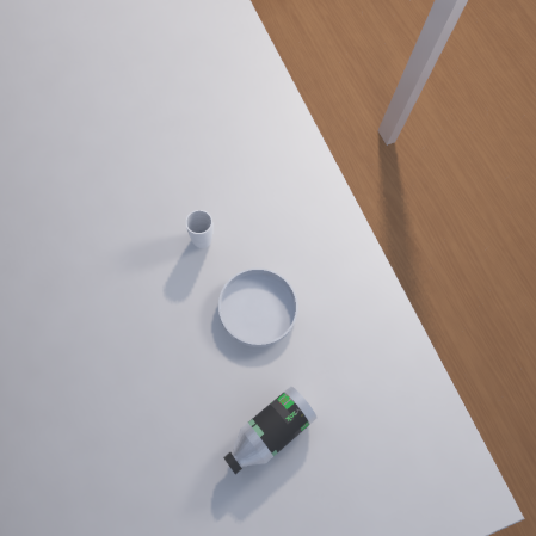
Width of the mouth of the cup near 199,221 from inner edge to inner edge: 0.043 metres
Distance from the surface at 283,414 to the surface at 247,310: 0.194 metres
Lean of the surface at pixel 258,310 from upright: 90 degrees
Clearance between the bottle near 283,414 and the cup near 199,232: 0.289 metres
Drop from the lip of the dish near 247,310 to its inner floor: 0.021 metres
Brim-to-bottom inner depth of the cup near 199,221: 0.070 metres
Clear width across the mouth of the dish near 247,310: 0.131 metres
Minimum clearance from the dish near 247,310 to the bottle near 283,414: 0.077 metres
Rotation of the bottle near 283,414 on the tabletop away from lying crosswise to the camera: 40 degrees
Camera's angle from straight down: 21 degrees
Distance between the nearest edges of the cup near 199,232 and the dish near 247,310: 0.079 metres
